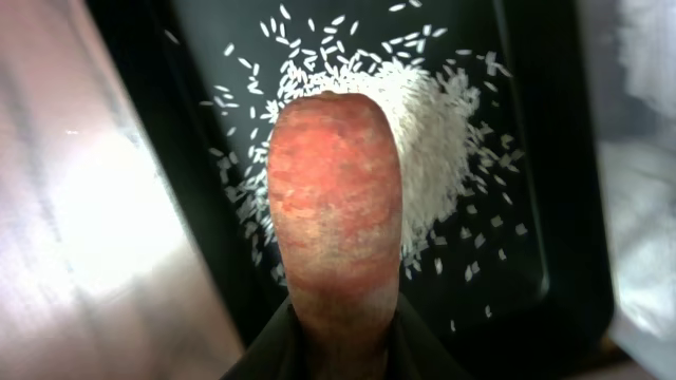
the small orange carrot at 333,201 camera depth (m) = 0.06
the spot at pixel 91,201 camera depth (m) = 0.18
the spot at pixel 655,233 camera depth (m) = 0.19
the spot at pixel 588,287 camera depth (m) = 0.19
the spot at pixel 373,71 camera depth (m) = 0.18
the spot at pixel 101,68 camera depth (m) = 0.17
